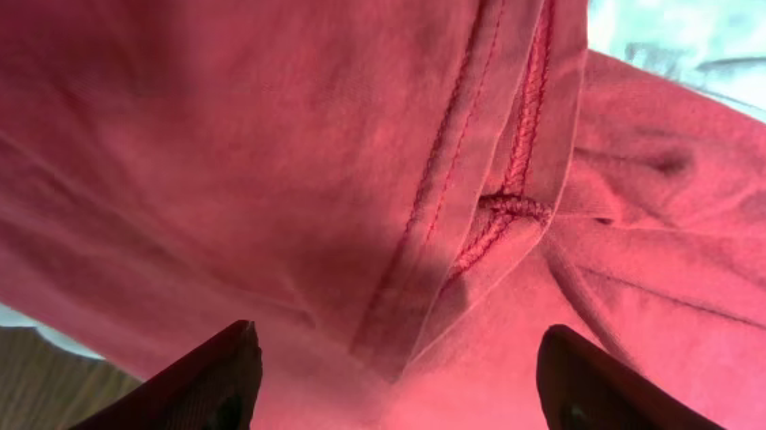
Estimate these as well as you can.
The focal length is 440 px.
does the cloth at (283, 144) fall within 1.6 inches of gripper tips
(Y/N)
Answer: N
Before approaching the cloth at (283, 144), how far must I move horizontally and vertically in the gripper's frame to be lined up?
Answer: 1.3 inches left, 1.2 inches up
